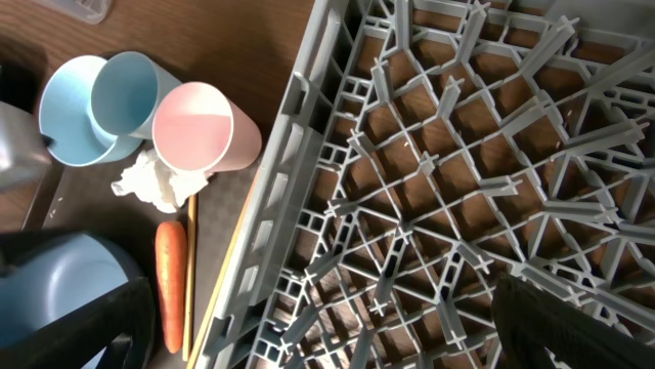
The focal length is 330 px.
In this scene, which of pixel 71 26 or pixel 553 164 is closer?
pixel 553 164

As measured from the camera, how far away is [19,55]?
1.457 feet

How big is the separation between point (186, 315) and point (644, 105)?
1.478 ft

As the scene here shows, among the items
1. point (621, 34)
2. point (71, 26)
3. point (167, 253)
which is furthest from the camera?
point (71, 26)

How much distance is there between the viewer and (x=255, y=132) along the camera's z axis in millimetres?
330

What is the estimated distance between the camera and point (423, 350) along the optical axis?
0.975ft

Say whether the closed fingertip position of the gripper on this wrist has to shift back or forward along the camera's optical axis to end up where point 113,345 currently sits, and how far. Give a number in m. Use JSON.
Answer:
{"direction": "back", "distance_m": 0.020}

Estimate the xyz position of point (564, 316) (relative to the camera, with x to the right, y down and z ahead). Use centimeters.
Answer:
(4.9, 2.7, 6.7)

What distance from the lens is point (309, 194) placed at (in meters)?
0.326

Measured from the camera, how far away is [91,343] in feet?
0.218

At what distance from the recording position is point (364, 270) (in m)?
0.309

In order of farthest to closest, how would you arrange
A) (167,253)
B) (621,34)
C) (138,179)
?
(138,179)
(167,253)
(621,34)

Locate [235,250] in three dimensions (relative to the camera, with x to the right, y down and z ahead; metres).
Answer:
(-0.065, 0.050, 0.244)

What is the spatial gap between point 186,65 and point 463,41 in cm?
29.2

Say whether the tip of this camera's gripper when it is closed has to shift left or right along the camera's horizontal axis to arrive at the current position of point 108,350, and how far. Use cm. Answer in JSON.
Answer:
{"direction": "left", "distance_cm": 4.8}

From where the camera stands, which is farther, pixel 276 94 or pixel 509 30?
pixel 276 94

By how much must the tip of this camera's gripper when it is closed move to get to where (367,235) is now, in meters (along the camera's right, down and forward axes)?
(0.041, 0.015, 0.218)

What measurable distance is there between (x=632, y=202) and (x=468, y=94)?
151 mm

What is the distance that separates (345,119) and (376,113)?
3.0 cm

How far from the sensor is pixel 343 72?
1.041 feet

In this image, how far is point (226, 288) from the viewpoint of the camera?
244 millimetres

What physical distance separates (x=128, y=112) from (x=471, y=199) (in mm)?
337

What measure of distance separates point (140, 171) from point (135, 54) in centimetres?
12.9

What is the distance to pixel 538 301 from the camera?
0.073 metres

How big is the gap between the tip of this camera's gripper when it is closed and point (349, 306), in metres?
0.238

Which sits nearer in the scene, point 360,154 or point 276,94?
point 360,154

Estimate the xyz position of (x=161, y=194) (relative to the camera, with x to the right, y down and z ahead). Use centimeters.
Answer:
(-16.9, 1.2, 34.3)
